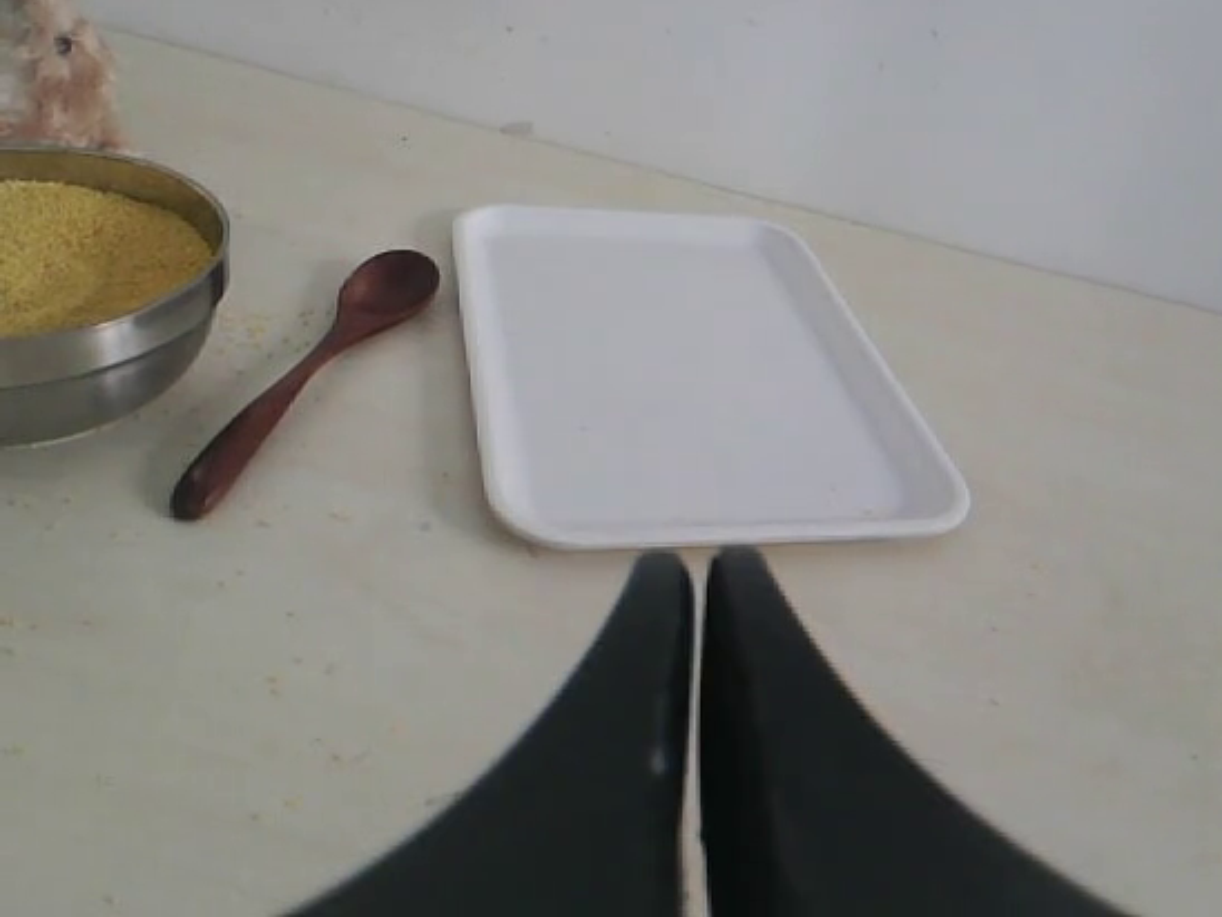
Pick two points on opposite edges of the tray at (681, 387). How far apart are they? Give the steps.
Real size ≈ 20.0 cm
Edge pixels: (471, 380), (886, 365)
Apparent size = √((886 − 471)² + (380 − 365)²) = 415 px
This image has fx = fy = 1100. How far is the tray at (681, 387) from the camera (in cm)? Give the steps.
Depth = focal length × real size / apparent size = 1100 × 20.0 / 415 = 53.0 cm
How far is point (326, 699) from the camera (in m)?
0.326
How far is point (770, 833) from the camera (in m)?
0.068
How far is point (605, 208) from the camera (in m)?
0.640
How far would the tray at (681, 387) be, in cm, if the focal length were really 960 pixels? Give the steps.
Depth = focal length × real size / apparent size = 960 × 20.0 / 415 = 46.3 cm
